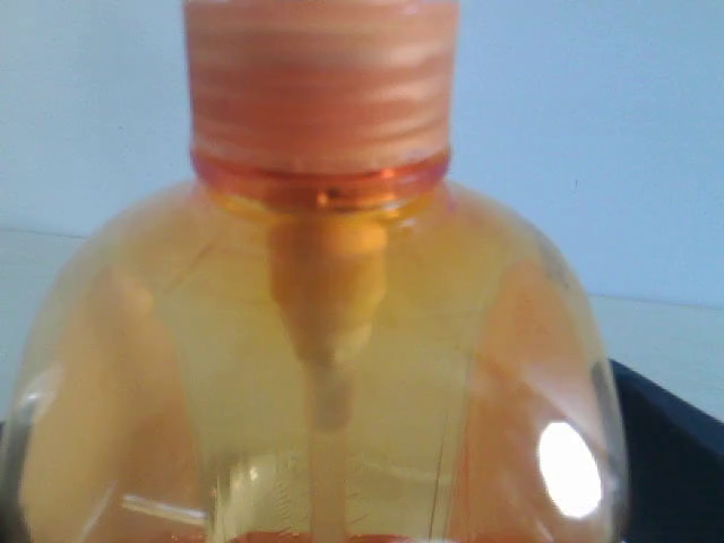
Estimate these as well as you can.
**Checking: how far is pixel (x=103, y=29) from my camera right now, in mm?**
about 477 mm

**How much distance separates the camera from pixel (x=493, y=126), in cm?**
about 46.0 cm

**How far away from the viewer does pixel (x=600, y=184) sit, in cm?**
about 46.7 cm

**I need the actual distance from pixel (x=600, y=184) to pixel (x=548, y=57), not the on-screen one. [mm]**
about 116 mm

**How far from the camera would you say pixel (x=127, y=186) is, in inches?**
about 21.1 in

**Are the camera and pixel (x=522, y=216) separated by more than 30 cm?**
yes

